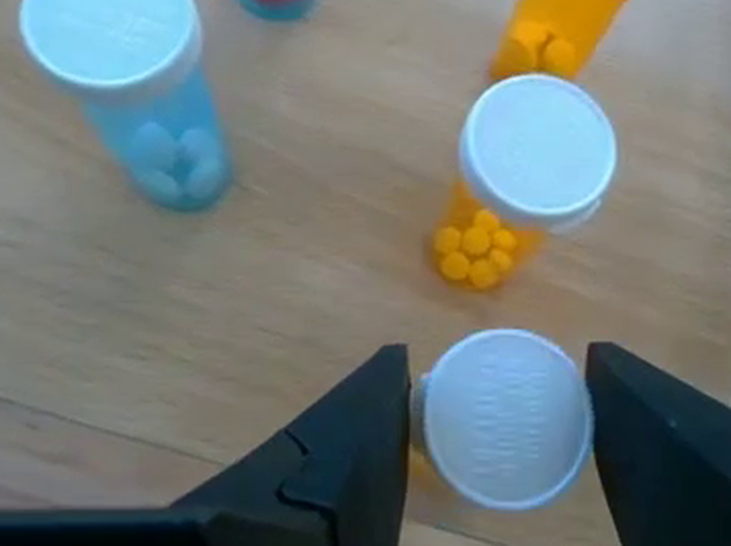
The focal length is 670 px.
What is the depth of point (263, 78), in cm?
17.6
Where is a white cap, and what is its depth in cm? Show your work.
Location: (107, 17)
Edge pixels: (21, 24), (199, 24)
Size in the image = 199 − 21 = 178 px
Real size ≈ 2.7 cm
Depth = focal length × real size ÷ size in the image = 670 × 2.7 ÷ 178 = 10.2 cm
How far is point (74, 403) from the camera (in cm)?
14.6
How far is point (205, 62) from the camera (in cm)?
17.6
